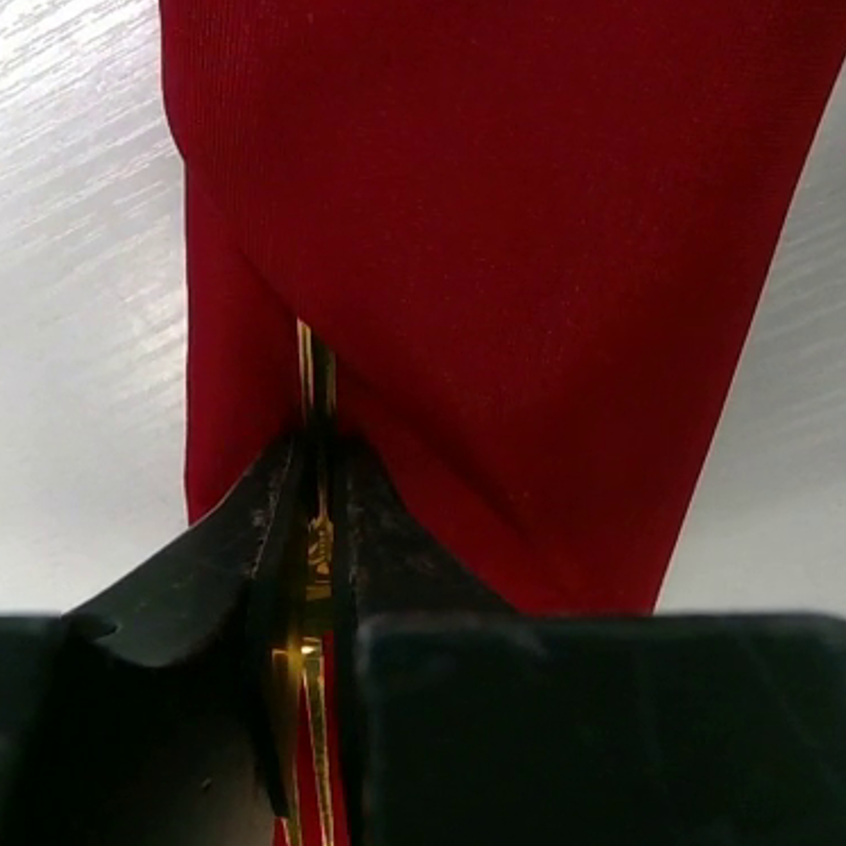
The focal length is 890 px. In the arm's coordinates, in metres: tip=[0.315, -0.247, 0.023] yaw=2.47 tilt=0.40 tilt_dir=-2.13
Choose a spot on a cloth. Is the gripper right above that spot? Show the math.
Cloth: at (504, 55)
Spot straight below the gripper: (326, 429)
Gap right in the picture ≈ 0.027 m
Gap up in the picture ≈ 0.065 m
Picture right, in the arm's axes = (cos(yaw), sin(yaw)) = (cos(2.47), sin(2.47)) = (-0.783, 0.622)
Picture up, in the arm's axes = (-sin(yaw), cos(yaw)) = (-0.622, -0.783)
Move = gap right × picture right + gap up × picture up = 0.027 × (-0.783, 0.622) + 0.065 × (-0.622, -0.783) = (-0.062, -0.034) m
Goal = tip + move = (0.315, -0.247) + (-0.062, -0.034) = (0.253, -0.281) m
Length of the move = √((-0.062)² + (-0.034)²) = 0.071 m
Lined up (within 0.02 m)? 0.071 ≥ 0.02, so no
